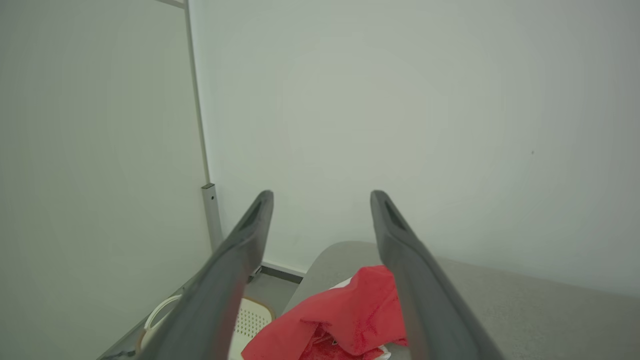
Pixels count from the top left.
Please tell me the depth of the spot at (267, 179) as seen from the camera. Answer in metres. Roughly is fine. 0.78 m.
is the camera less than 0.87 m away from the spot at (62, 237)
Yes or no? Yes.
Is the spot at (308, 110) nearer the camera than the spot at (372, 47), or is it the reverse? The spot at (372, 47).
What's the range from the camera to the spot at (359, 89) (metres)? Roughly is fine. 0.60 m.
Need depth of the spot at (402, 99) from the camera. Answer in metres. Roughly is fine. 0.58 m.
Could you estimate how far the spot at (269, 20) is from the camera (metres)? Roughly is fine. 0.62 m.
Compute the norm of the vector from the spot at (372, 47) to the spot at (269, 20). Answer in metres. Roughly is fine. 0.28 m.
